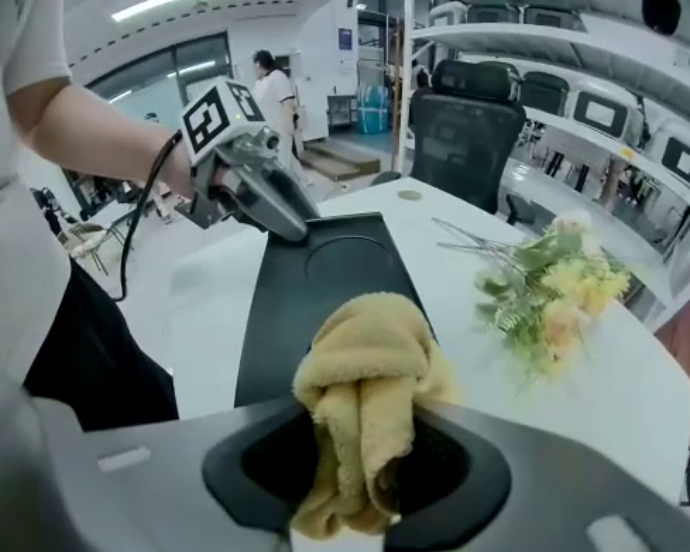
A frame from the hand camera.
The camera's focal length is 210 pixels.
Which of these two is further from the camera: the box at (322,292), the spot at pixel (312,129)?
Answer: the spot at pixel (312,129)
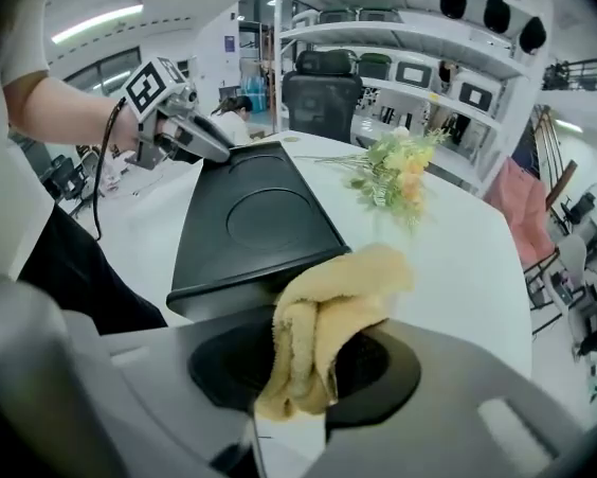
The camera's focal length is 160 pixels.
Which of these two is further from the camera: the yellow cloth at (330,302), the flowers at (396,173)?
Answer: the flowers
